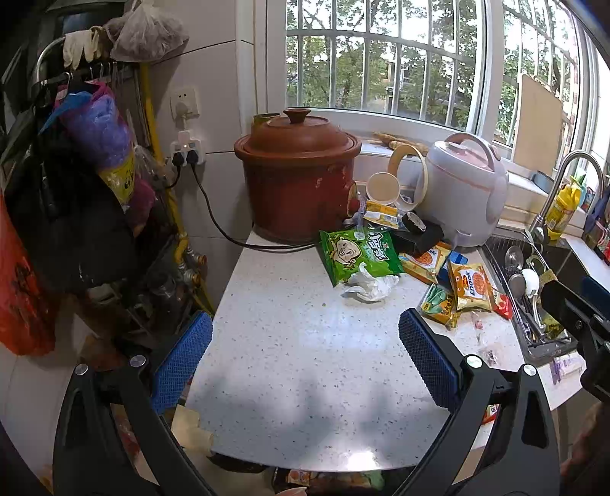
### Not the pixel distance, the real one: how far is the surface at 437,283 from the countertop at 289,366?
About 280 millimeters.

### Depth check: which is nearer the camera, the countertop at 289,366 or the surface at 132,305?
The countertop at 289,366.

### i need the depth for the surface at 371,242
About 406 millimeters.

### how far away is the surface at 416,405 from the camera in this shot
About 224 millimeters.

